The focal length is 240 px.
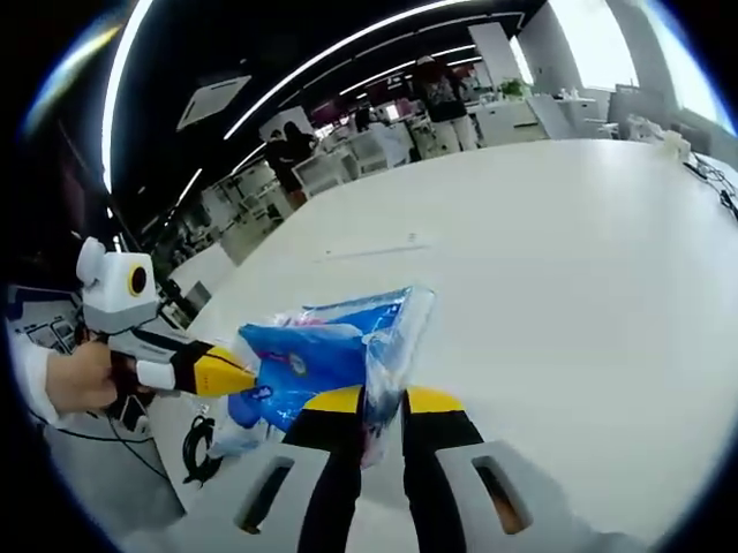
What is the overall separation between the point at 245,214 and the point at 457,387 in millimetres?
5752

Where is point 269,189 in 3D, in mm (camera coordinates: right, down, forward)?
(-2079, -1709, 3975)

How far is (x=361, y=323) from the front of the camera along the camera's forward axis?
0.465 ft

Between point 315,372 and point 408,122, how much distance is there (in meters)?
3.445

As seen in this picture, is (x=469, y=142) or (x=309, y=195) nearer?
(x=469, y=142)

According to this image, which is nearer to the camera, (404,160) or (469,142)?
(469,142)

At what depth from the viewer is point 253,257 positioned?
31.85 inches

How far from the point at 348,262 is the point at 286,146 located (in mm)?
3285

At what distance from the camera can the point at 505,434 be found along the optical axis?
14.7 centimetres

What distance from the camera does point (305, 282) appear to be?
0.475 metres

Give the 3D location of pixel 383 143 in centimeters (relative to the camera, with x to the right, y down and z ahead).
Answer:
(2.8, -153.7, 241.2)

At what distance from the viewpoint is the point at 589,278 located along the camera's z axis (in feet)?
0.684

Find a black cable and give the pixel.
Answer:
[195, 439]

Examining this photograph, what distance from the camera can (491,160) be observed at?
1.985 ft

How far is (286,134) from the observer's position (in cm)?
278.4

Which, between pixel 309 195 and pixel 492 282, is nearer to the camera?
pixel 492 282

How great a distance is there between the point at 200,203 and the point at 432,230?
6254mm

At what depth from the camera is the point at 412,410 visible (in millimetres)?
82
